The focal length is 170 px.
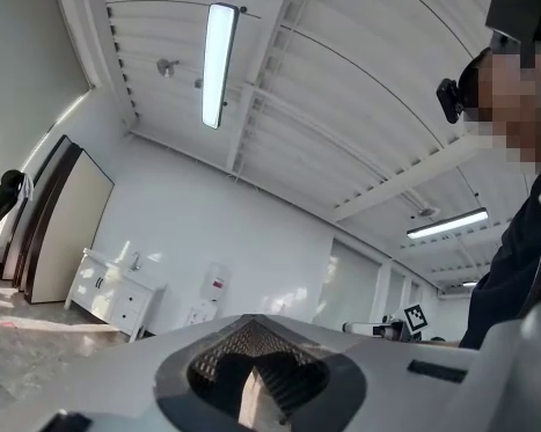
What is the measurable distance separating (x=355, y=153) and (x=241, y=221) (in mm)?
1865

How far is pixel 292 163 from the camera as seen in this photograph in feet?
8.259

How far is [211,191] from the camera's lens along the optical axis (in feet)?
9.002

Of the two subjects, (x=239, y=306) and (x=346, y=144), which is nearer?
(x=346, y=144)

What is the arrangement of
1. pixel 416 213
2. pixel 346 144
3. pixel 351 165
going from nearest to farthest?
pixel 346 144, pixel 351 165, pixel 416 213

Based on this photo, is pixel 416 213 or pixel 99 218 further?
pixel 416 213

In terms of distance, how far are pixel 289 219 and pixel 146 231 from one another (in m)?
2.306

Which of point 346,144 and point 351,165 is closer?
point 346,144

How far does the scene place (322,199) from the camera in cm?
305.4

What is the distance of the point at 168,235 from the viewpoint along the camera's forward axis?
2294 mm

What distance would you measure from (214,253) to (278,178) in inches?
62.35

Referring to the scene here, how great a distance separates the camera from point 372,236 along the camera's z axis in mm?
3451

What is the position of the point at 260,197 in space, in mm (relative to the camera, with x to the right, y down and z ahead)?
(-177, -321, 3015)

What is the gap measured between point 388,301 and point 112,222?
5.606 m

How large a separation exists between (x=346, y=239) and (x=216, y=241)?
254.5 centimetres

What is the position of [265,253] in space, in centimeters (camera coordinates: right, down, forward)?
(-6.9, 58.7, 273.1)

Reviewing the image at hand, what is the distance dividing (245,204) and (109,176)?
2350mm

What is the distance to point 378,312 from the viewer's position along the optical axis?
3229 mm

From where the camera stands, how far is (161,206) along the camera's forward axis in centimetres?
238.5

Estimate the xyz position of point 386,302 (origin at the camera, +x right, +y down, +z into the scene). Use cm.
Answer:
(266.6, 190.7, 336.1)

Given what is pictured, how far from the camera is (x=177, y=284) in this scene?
2131mm

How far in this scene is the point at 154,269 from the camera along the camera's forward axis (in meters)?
2.078

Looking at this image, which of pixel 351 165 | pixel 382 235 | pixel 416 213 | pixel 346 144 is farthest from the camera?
pixel 382 235
